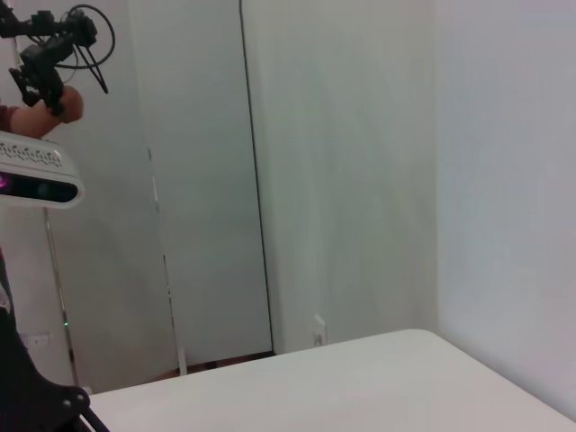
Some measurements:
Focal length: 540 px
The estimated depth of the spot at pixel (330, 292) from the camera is 152 cm.
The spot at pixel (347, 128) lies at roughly 128 cm from the camera.
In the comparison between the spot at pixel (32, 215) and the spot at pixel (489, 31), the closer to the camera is the spot at pixel (489, 31).
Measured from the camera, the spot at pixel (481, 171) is 65 cm away.
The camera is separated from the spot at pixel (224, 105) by 196 cm.
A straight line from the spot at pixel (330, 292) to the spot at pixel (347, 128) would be 49 cm long.
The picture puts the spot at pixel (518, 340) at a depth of 64 cm.
